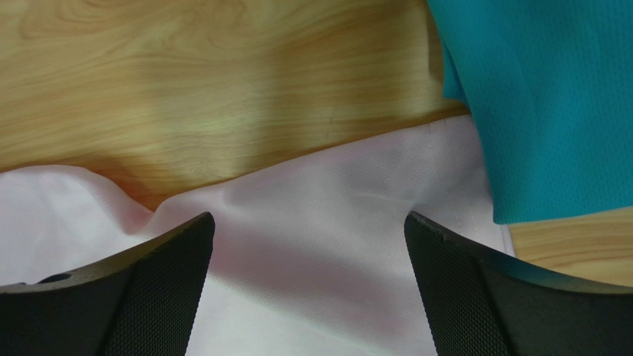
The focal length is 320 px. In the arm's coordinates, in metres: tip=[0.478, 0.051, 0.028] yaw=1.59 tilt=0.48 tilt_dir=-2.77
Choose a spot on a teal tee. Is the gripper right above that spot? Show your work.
Teal tee: at (550, 104)
Where the gripper would land: (314, 203)
Error right in the picture ≈ 0.089 m
Error up in the picture ≈ 0.053 m
Picture right, in the arm's axes = (cos(yaw), sin(yaw)) = (cos(1.59), sin(1.59)) = (-0.019, 1.000)
Picture up, in the arm's axes = (-sin(yaw), cos(yaw)) = (-1.000, -0.019)
Move = error right × picture right + error up × picture up = 0.089 × (-0.019, 1.000) + 0.053 × (-1.000, -0.019) = (-0.055, 0.088) m
Goal = tip + move = (0.478, 0.051) + (-0.055, 0.088) = (0.423, 0.139) m
Length of the move = √((-0.055)² + 0.088²) = 0.104 m
Lined up (within 0.02 m)? 0.104 ≥ 0.02, so no
